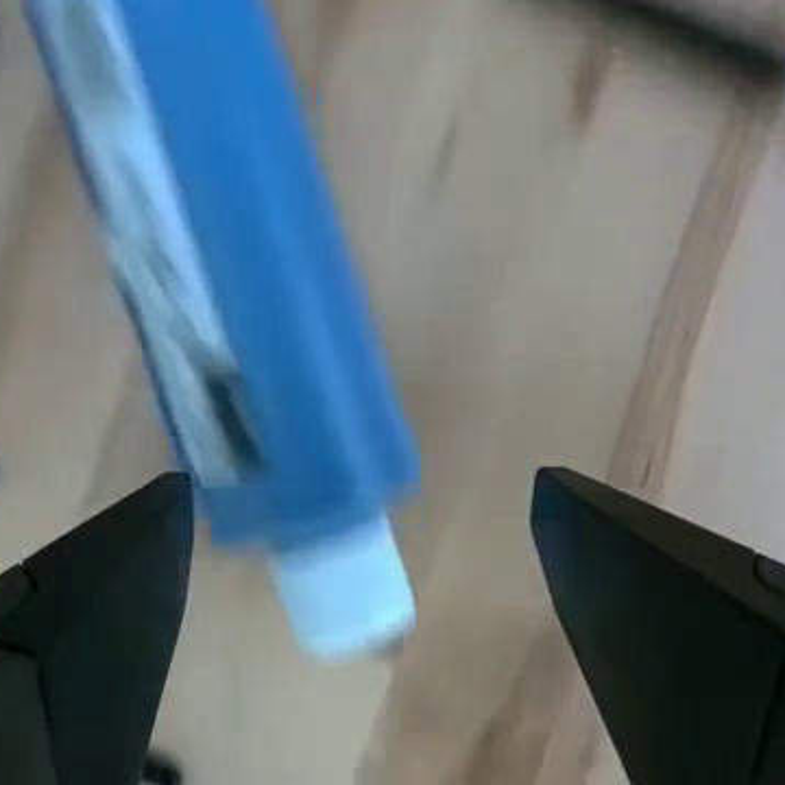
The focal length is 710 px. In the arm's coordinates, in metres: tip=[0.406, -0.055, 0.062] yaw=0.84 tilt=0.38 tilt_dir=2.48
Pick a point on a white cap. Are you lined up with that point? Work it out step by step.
White cap: pixel (339, 600)
Going straight down, the gripper lands at: (369, 491)
Error right in the image ≈ -0.006 m
Error up in the image ≈ -0.024 m
Image right, in the arm's axes = (cos(yaw), sin(yaw)) = (cos(0.84), sin(0.84)) = (0.667, 0.745)
Image up, in the arm's axes = (-sin(yaw), cos(yaw)) = (-0.745, 0.667)
Move = error right · image right + error up · image up = -0.006 · (0.667, 0.745) + (-0.024) · (-0.745, 0.667) = (0.014, -0.020) m
Target = tip + move = (0.406, -0.055) + (0.014, -0.020) = (0.420, -0.075) m
Length of the move = √(0.014² + (-0.020)²) = 0.024 m
Lined up (within 0.02 m)? 0.024 ≥ 0.02, so no
